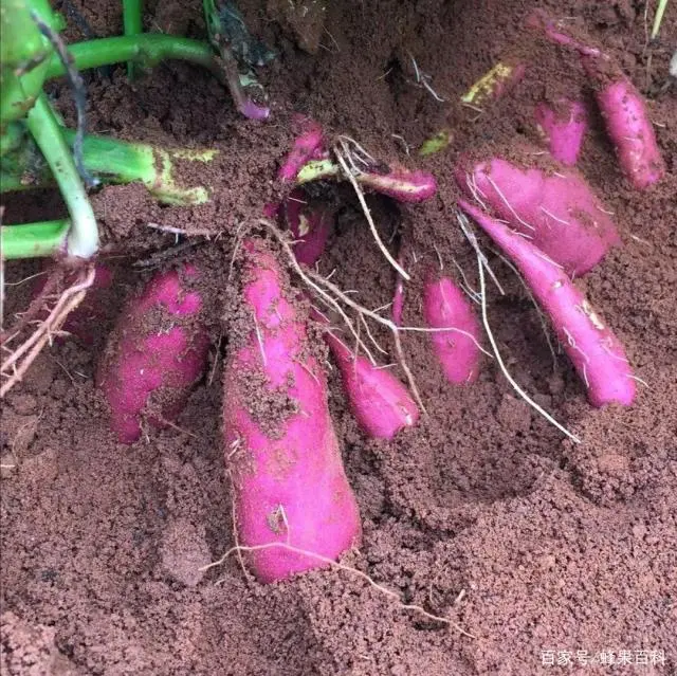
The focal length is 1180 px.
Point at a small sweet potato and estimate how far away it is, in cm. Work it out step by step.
Location: (567, 316)
Edges: (463, 200), (630, 403)
Size in the image = √((630 - 463)² + (403 - 200)²) = 263 px
Real size ≈ 14.6 cm
Depth = focal length · real size / size in the image = 1180 · 14.6 / 263 = 65.5 cm
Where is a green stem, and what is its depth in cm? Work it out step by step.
Location: (138, 52)
Edges: (51, 60), (212, 50)
Size in the image = √((212 - 51)² + (60 - 50)²) = 161 px
Real size ≈ 8.1 cm
Depth = focal length · real size / size in the image = 1180 · 8.1 / 161 = 59.4 cm
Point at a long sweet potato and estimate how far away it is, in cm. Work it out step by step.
Location: (284, 436)
Edges: (252, 239), (299, 569)
Size in the image = √((299 - 252)² + (569 - 239)²) = 333 px
Real size ≈ 16.7 cm
Depth = focal length · real size / size in the image = 1180 · 16.7 / 333 = 59.2 cm
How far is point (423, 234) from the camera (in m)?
0.66
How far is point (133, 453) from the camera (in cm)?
63.1
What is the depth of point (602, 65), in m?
0.67
